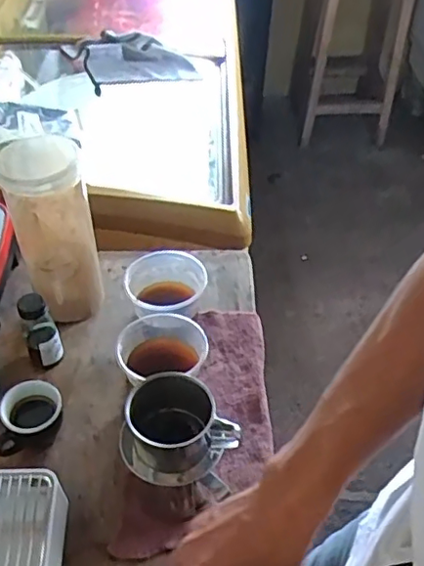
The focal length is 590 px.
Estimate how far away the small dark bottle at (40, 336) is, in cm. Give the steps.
Edge pixels: (29, 292), (50, 369)
Actual span ≈ 9.2 cm
Span in pixels = √((50 - 29)² + (369 - 292)²) = 80 px
Distance from the camera = focal length · actual span / span in pixels = 590 · 9.2 / 80 = 67.8 cm
